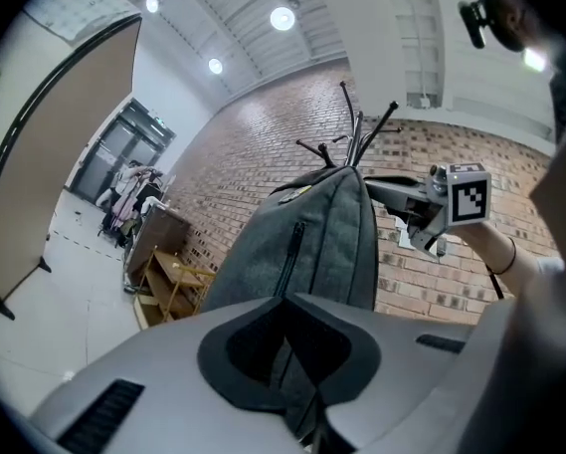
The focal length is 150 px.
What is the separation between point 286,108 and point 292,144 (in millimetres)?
990

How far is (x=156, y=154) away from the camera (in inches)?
116.57

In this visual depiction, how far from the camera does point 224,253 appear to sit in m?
1.166

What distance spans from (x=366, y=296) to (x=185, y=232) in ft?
5.932

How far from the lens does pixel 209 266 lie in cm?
119.7

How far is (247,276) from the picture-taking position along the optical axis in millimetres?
191

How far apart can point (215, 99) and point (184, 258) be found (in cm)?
487.4

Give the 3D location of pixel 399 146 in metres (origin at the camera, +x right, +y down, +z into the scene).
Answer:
(0.807, -0.552, 0.810)

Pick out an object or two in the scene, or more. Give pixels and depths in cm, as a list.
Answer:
- closed zip (290, 260): 18.0 cm
- bag (310, 234): 18.7 cm

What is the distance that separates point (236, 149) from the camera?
1.874 m

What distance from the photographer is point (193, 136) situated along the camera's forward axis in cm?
350.9

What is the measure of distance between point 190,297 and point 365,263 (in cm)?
139.4

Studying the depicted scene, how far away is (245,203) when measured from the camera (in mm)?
1292

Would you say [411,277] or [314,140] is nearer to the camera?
[411,277]

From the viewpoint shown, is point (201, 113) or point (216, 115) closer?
point (201, 113)

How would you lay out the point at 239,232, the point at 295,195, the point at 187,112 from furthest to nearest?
the point at 187,112 > the point at 239,232 > the point at 295,195

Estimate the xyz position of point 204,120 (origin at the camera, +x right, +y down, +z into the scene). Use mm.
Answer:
(-2322, -3139, 3570)

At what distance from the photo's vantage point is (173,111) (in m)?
2.833
